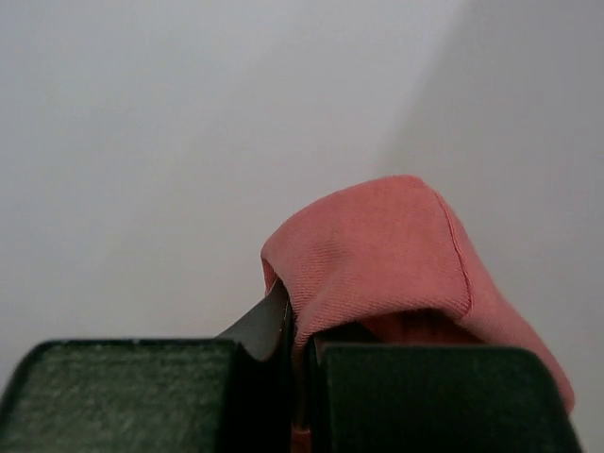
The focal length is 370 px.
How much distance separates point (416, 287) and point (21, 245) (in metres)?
0.503

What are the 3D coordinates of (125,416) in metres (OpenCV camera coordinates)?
(-0.015, 0.016, 0.031)

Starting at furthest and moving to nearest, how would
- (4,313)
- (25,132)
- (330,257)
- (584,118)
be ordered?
(4,313)
(25,132)
(584,118)
(330,257)

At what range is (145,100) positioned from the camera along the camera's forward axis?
361 millimetres

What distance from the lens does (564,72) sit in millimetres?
307

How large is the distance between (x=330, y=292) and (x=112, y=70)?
1.219 feet

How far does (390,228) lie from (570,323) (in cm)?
39.8

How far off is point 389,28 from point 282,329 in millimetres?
315

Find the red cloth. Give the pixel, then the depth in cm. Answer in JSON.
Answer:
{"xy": [377, 245], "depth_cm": 9.9}

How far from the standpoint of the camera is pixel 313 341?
3.14 inches

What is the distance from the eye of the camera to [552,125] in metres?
0.320

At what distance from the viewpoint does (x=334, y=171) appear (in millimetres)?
356

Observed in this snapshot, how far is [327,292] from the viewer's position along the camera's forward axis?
0.095 m

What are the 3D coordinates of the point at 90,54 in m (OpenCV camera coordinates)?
(-0.212, -0.172, 0.358)

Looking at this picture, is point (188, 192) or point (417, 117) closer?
point (417, 117)

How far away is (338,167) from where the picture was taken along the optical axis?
355 millimetres

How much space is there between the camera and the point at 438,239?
10.0 cm

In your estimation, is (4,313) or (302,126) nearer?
(302,126)
